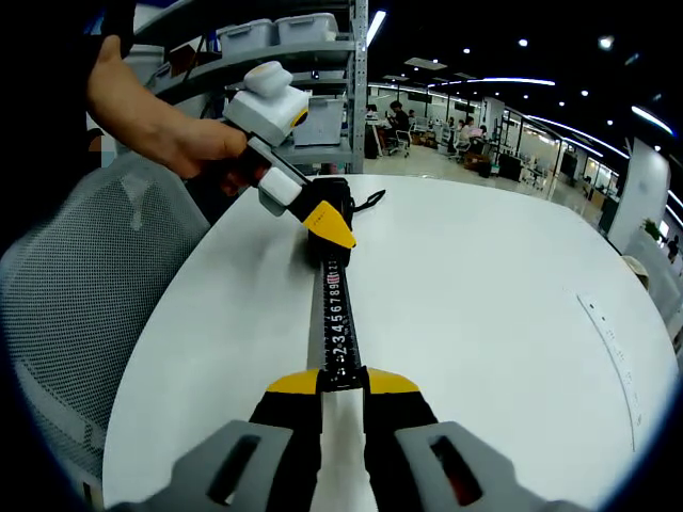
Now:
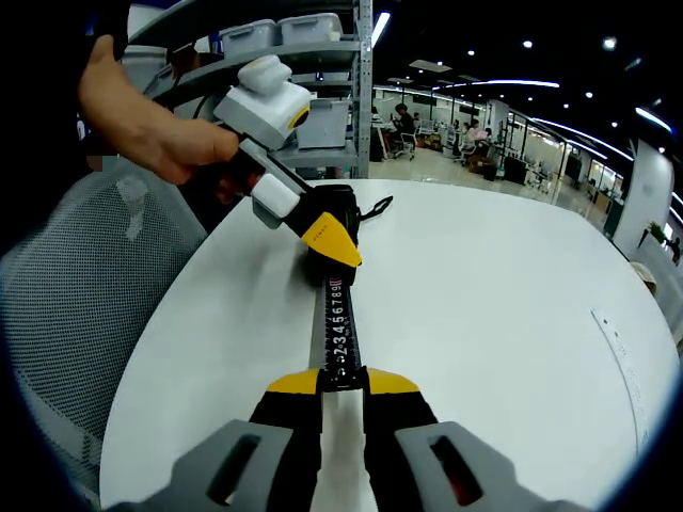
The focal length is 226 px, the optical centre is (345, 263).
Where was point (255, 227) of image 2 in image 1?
[258, 216]
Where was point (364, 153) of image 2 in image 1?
[358, 150]
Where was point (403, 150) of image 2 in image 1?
[398, 147]
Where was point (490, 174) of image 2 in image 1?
[485, 171]
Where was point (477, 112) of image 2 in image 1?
[472, 109]
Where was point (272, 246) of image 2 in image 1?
[273, 234]
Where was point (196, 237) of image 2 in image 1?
[200, 228]
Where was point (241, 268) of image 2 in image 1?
[245, 254]
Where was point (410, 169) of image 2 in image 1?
[405, 165]
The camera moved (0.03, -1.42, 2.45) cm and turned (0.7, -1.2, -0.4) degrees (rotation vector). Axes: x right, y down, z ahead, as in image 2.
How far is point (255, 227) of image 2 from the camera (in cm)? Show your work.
Match in image 1: (258, 216)
Lens distortion: small
Without the rotation = (258, 216) rotated by (-0.7, 1.2, 0.4) degrees = (264, 219)
Disparity in x = 264 − 255 = 9 px, too small to triangulate
Estimated depth ≈ 32.7 cm
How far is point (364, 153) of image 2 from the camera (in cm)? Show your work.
Match in image 1: (358, 150)
Lens distortion: too large to triangulate
Estimated depth ≈ 87.7 cm
